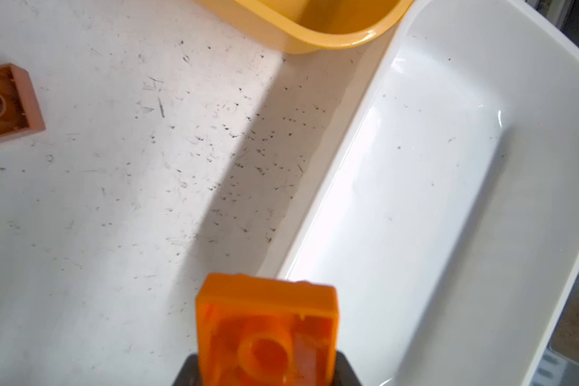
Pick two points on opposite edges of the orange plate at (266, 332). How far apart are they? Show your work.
Actual size ≈ 3.0 cm
Opposite edges: (201, 381), (331, 381)
Apparent size = 331 - 201 = 130 px
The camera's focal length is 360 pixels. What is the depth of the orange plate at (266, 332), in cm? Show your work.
Distance = focal length * actual size / apparent size = 360 * 3.0 / 130 = 8.3 cm
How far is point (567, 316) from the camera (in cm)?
25.6
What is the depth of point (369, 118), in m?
0.241
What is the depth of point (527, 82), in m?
0.228
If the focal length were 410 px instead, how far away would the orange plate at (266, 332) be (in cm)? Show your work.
Distance = focal length * actual size / apparent size = 410 * 3.0 / 130 = 9.5 cm
